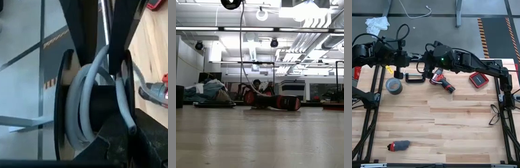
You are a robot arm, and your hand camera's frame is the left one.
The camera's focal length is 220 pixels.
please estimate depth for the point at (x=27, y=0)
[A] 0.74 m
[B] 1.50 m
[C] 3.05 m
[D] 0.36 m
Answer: [C] 3.05 m
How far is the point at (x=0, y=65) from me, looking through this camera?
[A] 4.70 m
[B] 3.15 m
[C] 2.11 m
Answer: [B] 3.15 m
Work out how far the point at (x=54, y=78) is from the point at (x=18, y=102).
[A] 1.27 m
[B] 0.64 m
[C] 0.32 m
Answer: [B] 0.64 m
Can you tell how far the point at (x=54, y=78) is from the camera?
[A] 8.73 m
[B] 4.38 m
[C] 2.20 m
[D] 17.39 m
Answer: [C] 2.20 m
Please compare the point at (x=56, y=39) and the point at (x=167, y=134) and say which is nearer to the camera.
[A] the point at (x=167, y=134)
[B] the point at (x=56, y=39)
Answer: [A] the point at (x=167, y=134)
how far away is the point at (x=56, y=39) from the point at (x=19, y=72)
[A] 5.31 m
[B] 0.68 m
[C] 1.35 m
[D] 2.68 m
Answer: [B] 0.68 m
